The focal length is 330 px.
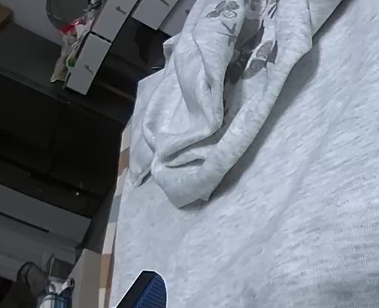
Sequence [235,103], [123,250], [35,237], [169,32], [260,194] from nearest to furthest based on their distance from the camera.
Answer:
[260,194] < [235,103] < [123,250] < [169,32] < [35,237]

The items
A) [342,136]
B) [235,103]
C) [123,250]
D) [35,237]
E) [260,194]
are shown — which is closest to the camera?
[342,136]

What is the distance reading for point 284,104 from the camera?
0.802 ft

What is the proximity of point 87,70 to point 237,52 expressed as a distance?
1.555 m

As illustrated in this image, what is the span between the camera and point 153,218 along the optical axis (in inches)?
15.33

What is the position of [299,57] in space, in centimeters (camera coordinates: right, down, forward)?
(7.6, -7.1, 22.4)

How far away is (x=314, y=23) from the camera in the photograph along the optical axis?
241mm

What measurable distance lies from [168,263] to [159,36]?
5.407 ft

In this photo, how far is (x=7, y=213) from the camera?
2751 mm

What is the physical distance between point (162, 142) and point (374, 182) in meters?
0.235

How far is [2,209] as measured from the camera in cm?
270.7

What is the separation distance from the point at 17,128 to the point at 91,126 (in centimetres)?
55.8

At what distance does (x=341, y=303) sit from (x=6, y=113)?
2248 mm

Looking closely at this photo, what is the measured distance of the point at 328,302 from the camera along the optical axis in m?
0.115

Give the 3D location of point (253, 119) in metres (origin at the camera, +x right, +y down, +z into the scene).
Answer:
(0.045, -0.025, 0.235)

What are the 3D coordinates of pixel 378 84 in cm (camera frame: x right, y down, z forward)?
(10.0, -4.0, 15.7)

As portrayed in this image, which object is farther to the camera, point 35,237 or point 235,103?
point 35,237

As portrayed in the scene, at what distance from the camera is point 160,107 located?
0.406m

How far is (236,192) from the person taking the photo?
10.01 inches

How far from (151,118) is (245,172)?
18.3cm

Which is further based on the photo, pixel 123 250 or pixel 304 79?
pixel 123 250

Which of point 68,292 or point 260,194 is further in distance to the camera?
point 68,292

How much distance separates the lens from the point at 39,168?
7.797ft
